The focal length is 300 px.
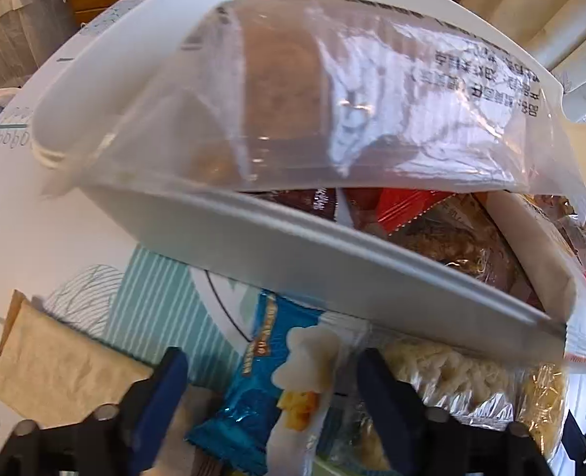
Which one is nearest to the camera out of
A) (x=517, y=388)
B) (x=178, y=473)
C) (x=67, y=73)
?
(x=67, y=73)

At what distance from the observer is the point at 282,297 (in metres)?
0.127

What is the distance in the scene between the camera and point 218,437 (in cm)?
9.0

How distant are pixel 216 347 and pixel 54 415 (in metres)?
0.089

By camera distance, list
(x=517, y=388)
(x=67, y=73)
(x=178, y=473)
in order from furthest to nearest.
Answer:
(x=517, y=388) → (x=178, y=473) → (x=67, y=73)

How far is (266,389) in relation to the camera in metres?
0.099

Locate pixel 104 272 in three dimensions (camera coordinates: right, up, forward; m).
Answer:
(-0.088, -0.014, 0.123)

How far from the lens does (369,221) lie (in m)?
0.113

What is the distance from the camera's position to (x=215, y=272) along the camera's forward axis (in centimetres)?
12.9

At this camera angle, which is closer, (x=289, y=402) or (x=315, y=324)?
(x=289, y=402)

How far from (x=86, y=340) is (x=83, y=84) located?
0.106 m

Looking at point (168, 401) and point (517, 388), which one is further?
point (517, 388)

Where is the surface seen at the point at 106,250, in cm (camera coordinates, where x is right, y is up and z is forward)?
(-8.9, -0.4, 12.7)

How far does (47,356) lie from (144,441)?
86 millimetres

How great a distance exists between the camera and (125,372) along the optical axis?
104mm

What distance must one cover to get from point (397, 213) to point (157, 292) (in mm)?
106

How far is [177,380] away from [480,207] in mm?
158

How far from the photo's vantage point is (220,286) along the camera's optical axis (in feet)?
0.428

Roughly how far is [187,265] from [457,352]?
0.128m

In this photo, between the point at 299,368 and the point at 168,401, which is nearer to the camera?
the point at 168,401

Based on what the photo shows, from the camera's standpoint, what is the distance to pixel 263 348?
0.363ft

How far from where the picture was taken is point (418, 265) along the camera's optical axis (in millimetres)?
52

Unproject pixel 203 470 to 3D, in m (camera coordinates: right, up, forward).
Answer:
(-0.034, -0.091, 0.090)
